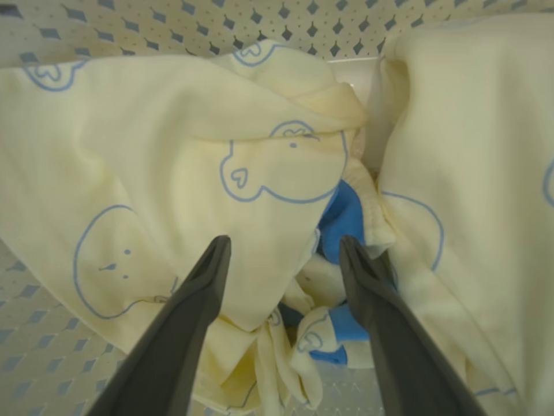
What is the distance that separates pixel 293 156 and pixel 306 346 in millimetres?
117

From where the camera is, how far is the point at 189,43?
13.3 cm

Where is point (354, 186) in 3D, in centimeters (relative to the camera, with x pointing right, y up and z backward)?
(4.9, 1.4, -17.7)

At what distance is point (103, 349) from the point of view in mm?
171

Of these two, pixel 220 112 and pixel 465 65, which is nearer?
pixel 465 65

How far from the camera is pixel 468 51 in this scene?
9.6 centimetres

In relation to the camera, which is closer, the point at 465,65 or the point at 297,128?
the point at 465,65

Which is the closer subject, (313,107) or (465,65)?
(465,65)

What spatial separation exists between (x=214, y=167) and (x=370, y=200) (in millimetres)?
98

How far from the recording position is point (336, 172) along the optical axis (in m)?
0.162

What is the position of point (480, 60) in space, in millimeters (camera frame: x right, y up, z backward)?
(73, 53, -96)

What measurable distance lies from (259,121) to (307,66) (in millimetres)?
44

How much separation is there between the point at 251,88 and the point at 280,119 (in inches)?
0.92

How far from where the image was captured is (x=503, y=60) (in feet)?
0.309

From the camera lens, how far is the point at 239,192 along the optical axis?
0.562 ft

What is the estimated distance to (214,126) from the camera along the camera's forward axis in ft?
0.564

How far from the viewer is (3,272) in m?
0.130

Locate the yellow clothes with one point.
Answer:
(148, 173)
